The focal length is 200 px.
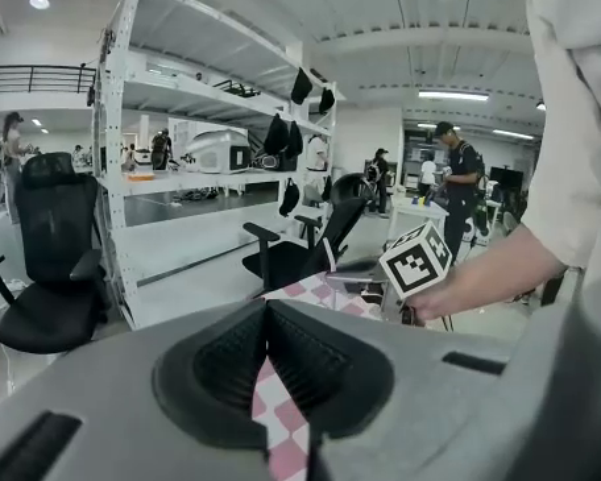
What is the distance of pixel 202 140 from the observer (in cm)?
94.3

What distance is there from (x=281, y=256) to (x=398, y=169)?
4292mm

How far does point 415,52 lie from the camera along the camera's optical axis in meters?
1.903

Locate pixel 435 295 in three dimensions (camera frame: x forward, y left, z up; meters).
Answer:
(0.274, -0.196, -0.084)

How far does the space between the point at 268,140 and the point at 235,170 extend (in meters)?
0.285

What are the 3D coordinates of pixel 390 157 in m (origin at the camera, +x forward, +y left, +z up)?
(4.406, -2.210, 1.883)

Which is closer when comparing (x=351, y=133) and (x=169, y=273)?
(x=169, y=273)

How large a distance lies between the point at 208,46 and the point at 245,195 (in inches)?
132.56

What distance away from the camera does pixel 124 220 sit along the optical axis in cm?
55.0

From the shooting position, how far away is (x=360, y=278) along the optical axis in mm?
318

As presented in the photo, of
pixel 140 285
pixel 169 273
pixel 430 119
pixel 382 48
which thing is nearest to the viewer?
pixel 140 285

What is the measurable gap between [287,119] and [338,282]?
4.022ft

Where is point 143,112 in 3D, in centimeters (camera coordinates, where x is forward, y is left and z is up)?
(81.9, 95.4, 76.8)

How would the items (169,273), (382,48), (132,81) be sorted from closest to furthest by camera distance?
(132,81) < (169,273) < (382,48)

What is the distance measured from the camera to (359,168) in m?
4.637

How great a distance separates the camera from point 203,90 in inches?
25.10

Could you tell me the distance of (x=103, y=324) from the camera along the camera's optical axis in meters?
0.928

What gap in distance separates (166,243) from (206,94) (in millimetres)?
787

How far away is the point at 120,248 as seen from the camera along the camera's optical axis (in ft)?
1.848

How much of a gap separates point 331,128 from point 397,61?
2002 mm

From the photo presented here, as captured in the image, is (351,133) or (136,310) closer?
(136,310)

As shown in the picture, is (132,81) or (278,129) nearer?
(132,81)

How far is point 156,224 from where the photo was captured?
1.121 m
